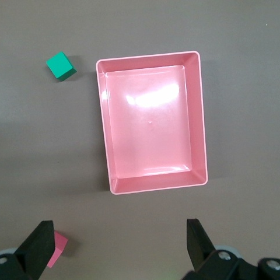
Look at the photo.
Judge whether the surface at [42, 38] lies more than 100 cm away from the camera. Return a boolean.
False
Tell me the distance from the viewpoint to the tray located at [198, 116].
Approx. 56.7 cm.
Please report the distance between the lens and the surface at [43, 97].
Approx. 60.6 cm.
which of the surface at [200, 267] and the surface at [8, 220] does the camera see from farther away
The surface at [8, 220].
